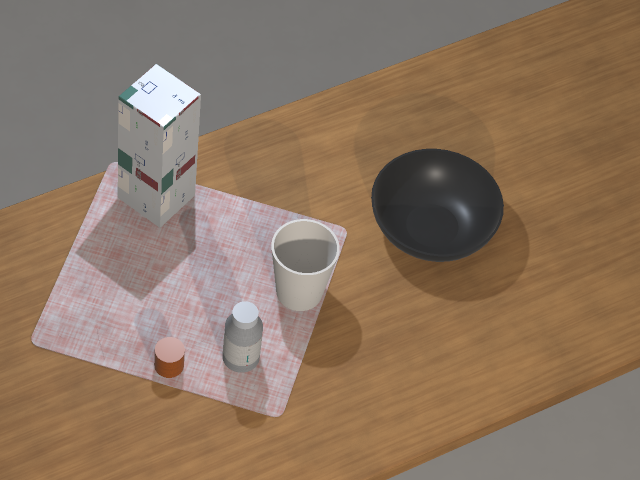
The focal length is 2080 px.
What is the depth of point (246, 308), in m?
2.408
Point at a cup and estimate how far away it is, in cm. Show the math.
Pixel: (303, 262)
Edge pixels: (282, 303), (315, 221)
Apparent size = √((315 - 282)² + (303 - 221)²) = 88 px
Real size ≈ 11.1 cm
Depth = focal length × real size / apparent size = 2080 × 11.1 / 88 = 262.4 cm
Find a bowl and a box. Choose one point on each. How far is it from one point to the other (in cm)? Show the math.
Bowl: pixel (437, 204), depth ≈ 263.6 cm
Box: pixel (158, 144), depth ≈ 245.0 cm
Gap across the image ≈ 34.5 cm
Depth gap = 263.6 - 245.0 = 18.6 cm
Distance = √(gap across the image² + depth gap²) = √(34.5² + 18.6²) = 39.2 cm
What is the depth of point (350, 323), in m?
2.526
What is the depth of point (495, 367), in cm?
250.8
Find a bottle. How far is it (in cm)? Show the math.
Pixel: (242, 338)
Edge pixels: (224, 334), (261, 339)
Apparent size = √((261 - 224)² + (339 - 334)²) = 37 px
Real size ≈ 4.4 cm
Depth = focal length × real size / apparent size = 2080 × 4.4 / 37 = 247.4 cm
